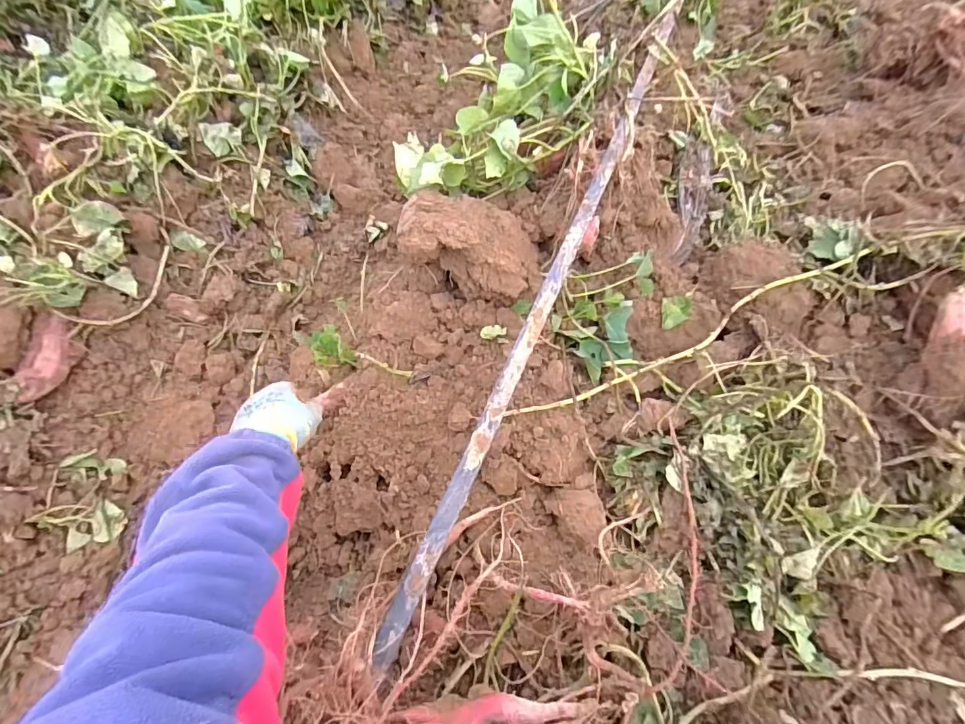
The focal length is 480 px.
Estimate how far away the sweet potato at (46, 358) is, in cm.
80.7
